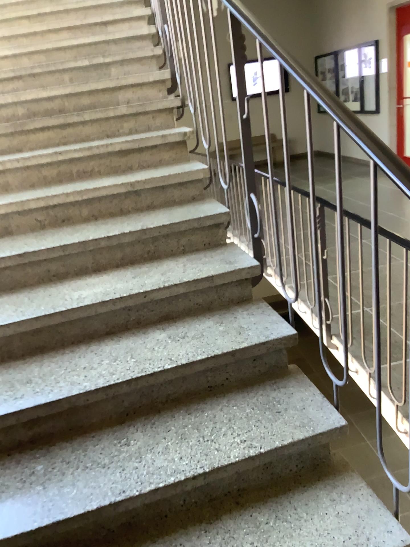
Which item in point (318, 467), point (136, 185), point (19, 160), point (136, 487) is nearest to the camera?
point (136, 487)

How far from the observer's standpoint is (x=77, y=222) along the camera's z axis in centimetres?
216

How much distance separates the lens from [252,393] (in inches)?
61.0

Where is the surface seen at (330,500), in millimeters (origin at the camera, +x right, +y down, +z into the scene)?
(357, 654, 1289)

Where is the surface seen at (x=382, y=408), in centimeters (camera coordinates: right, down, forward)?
(47, 37, 120)

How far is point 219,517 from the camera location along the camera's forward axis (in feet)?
4.25

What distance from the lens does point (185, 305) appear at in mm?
1783

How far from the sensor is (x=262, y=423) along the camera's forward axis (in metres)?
1.39

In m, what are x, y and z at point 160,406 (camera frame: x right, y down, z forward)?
(-0.15, 0.46, 1.54)

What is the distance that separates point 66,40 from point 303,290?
8.19 ft

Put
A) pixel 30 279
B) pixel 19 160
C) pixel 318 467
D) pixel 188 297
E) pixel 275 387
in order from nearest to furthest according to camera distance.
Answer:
pixel 318 467 → pixel 275 387 → pixel 188 297 → pixel 30 279 → pixel 19 160

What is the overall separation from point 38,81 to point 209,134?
1.46 meters

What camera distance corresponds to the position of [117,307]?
5.62 feet

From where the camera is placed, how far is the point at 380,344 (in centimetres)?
114

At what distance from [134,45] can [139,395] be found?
265 centimetres

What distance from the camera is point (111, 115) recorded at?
2660 millimetres

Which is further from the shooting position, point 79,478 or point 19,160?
point 19,160

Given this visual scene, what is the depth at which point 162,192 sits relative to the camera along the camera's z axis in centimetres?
223

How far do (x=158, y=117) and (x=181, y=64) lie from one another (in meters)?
0.33

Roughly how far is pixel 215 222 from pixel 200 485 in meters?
1.11

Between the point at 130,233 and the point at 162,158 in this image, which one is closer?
the point at 130,233

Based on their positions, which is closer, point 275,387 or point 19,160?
point 275,387

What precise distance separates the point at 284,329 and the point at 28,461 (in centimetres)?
92
